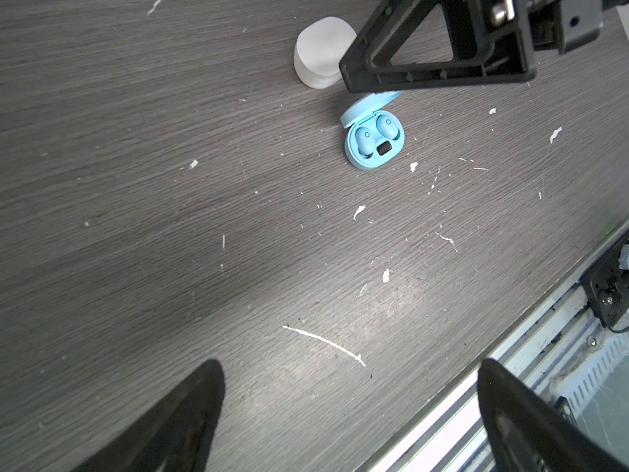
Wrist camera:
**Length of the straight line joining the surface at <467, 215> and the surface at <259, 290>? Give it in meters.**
0.219

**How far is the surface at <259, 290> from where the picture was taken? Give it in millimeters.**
211

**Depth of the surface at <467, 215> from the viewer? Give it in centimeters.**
26.3

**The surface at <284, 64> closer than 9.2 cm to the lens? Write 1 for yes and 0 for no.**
0

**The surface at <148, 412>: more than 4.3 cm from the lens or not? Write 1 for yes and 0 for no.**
1

